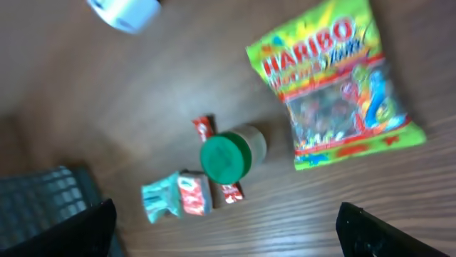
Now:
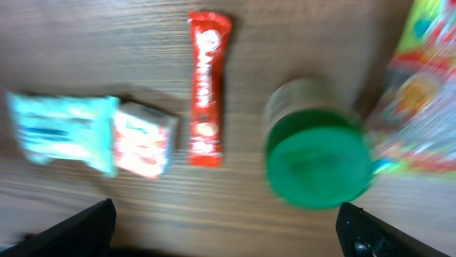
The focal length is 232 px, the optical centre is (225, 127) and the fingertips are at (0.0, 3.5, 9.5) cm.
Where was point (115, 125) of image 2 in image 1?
[178, 185]
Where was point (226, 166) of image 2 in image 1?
[245, 200]
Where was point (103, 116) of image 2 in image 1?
[173, 182]
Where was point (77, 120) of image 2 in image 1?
[164, 188]
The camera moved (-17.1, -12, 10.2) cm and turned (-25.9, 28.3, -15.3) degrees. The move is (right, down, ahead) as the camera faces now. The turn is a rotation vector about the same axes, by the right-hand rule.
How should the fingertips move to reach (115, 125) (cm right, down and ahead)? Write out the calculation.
Match in image 1: (178, 185)
Lens distortion: small
Corrected for the turn = (178, 185) rotated by (25.9, -28.3, 15.3) degrees = (28, 40)
Shift in x = 28 - 115 = -87 px
Pixels from centre = 28 - 225 = -197 px
Depth = (focal length * move right - pixels from centre * move ahead) / shift = (232 * (-17.1) - (-197) * 10.2) / (-87) = (-3967.2 - (-2009.4)) / (-87) = -1957.8 / (-87) = 22.5 cm
Right of the camera = (x - centre x) * depth / focal length = (115 - 225) * 22.5 / 232 = -10.7 cm
Down from the camera = (y - centre y) * depth / focal length = (125 - 127) * 22.5 / 232 = -0.2 cm
Offset = (right, down, depth) - fingertips = (-10.7, -0.2, 22.5) - (0.0, 3.5, 9.5) = (-10.7, -3.7, 13.0) cm
Is that point where the fingertips would close? no
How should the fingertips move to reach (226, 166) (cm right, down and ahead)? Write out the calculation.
Match in image 1: (245, 200)
Lens distortion: small
Corrected for the turn = (245, 200) rotated by (25.9, -28.3, 15.3) degrees = (118, 80)
Shift in x = 118 - 226 = -108 px
Pixels from centre = 118 - 225 = -107 px
Depth = (focal length * move right - pixels from centre * move ahead) / shift = (232 * (-17.1) - (-107) * 10.2) / (-108) = (-3967.2 - (-1091.4)) / (-108) = -2875.8 / (-108) = 26.6 cm
Right of the camera = (x - centre x) * depth / focal length = (226 - 225) * 26.6 / 232 = 0.1 cm
Down from the camera = (y - centre y) * depth / focal length = (166 - 127) * 26.6 / 232 = 4.5 cm
Offset = (right, down, depth) - fingertips = (0.1, 4.5, 26.6) - (0.0, 3.5, 9.5) = (0.1, 1.0, 17.1) cm
Is that point where the fingertips would close? no
